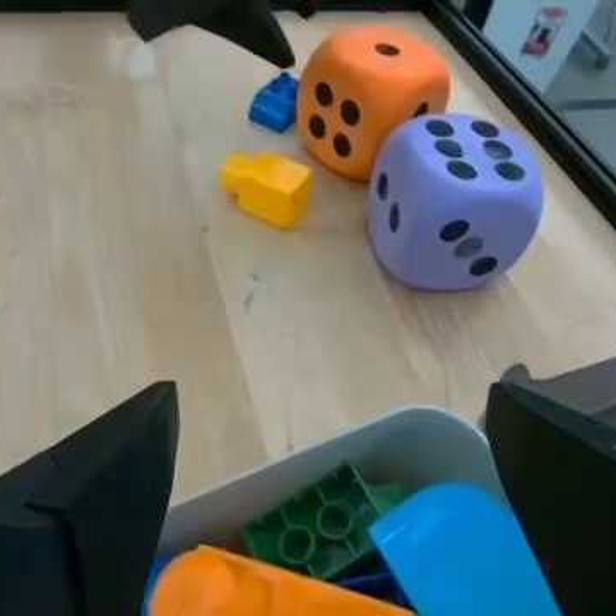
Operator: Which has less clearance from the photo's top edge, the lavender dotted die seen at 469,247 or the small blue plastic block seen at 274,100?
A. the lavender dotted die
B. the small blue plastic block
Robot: B
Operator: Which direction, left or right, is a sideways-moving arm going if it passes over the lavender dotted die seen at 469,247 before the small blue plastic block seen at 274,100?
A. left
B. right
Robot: A
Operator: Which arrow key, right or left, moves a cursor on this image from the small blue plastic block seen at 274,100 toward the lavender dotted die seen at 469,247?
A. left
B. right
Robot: B
